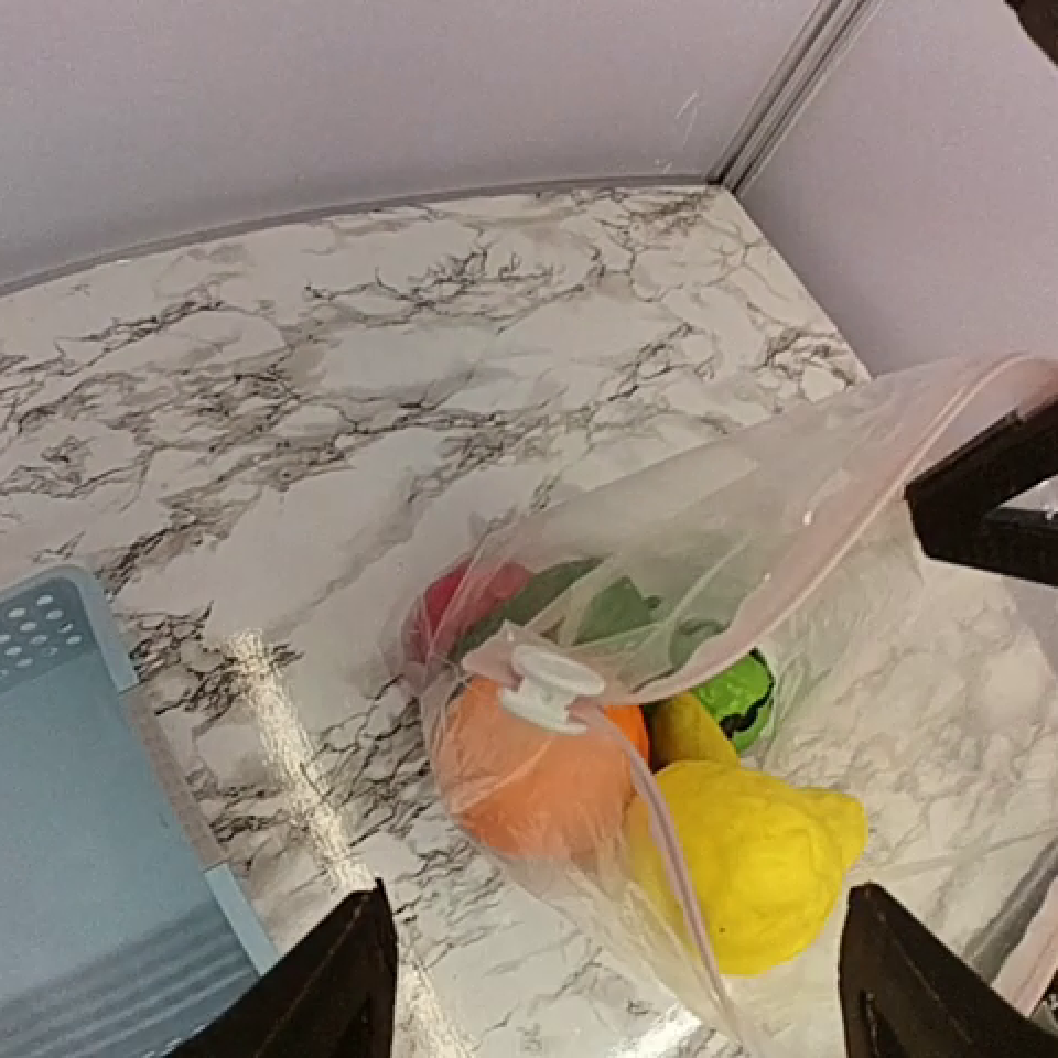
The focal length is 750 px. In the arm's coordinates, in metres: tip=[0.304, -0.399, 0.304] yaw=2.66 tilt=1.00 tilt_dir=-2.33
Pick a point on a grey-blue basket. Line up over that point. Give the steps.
Grey-blue basket: at (73, 920)
Going straight down, the gripper lands at: (394, 919)
Error right in the image ~ -0.161 m
Error up in the image ~ -0.026 m
Image right, in the arm's axes = (cos(yaw), sin(yaw)) = (cos(2.66), sin(2.66)) = (-0.886, 0.463)
Image up, in the arm's axes = (-sin(yaw), cos(yaw)) = (-0.463, -0.886)
Move = error right * image right + error up * image up = -0.161 * (-0.886, 0.463) + (-0.026) * (-0.463, -0.886) = (0.155, -0.052) m
Target = tip + move = (0.304, -0.399) + (0.155, -0.052) = (0.459, -0.451) m
Length of the move = sqrt(0.155**2 + (-0.052)**2) = 0.163 m
Lined up before moving (within 0.02 m)? 0.163 >= 0.02, so no
